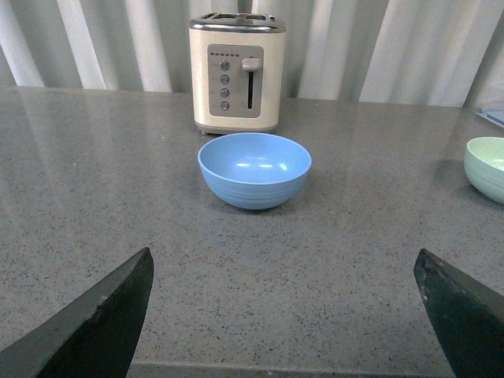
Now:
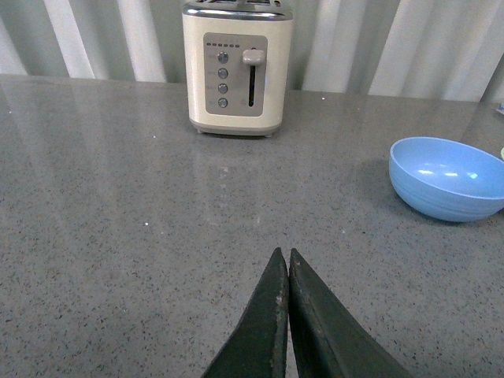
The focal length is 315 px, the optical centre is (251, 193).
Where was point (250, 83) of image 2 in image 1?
[249, 88]
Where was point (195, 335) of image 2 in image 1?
[203, 288]
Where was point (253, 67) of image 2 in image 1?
[251, 73]
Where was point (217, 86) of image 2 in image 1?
[220, 90]
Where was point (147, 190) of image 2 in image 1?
[158, 180]
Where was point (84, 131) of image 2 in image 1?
[99, 133]
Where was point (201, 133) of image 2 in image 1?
[205, 134]
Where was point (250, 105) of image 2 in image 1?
[249, 107]
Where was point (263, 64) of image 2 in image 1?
[260, 71]
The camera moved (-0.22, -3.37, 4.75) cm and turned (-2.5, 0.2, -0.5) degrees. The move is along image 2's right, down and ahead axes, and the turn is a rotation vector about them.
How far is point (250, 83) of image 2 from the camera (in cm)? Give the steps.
In image 1: (249, 88)
Lens distortion: small
Corrected for the turn = (249, 88) rotated by (2.5, -0.2, 0.5) degrees = (249, 72)
Shift in y = 72 - 83 = -11 px
Pixels from centre = 72 - 193 = -121 px
Depth = (focal length × move down - pixels from centre × move ahead) / shift = (315 × (-3.37) - (-121) × 4.75) / (-11) = (-1061.55 - (-574.75)) / (-11) = -486.8 / (-11) = 44.3 cm
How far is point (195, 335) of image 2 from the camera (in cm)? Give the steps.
In image 1: (203, 288)
Lens distortion: small
Corrected for the turn = (203, 288) rotated by (2.5, -0.2, 0.5) degrees = (202, 273)
Shift in y = 273 - 335 = -62 px
Pixels from centre = 273 - 193 = 80 px
Depth = (focal length × move down - pixels from centre × move ahead) / shift = (315 × (-3.37) - 80 × 4.75) / (-62) = (-1061.55 - 380) / (-62) = -1441.55 / (-62) = 23.3 cm
